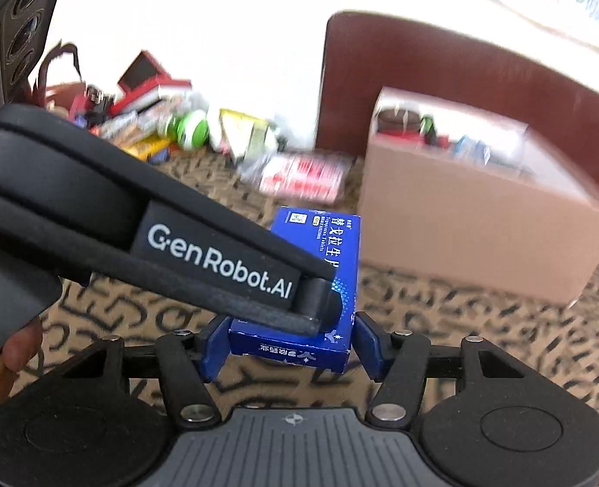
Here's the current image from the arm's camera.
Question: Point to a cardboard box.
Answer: column 481, row 236

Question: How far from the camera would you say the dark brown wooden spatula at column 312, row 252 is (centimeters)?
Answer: Not in frame

